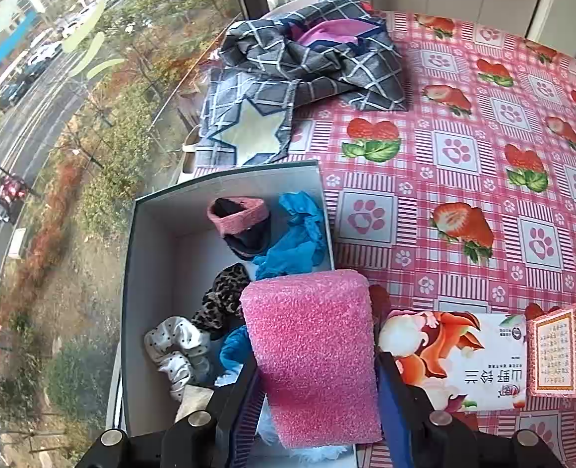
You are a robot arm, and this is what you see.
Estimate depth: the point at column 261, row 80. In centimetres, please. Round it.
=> 43 centimetres
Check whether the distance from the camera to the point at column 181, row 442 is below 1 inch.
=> Nope
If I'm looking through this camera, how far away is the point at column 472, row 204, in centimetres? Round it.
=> 34 centimetres
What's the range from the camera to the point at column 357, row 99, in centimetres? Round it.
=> 44 centimetres
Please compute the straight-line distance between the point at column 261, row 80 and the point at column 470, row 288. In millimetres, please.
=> 406 millimetres
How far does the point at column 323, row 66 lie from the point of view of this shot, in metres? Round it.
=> 0.42 metres
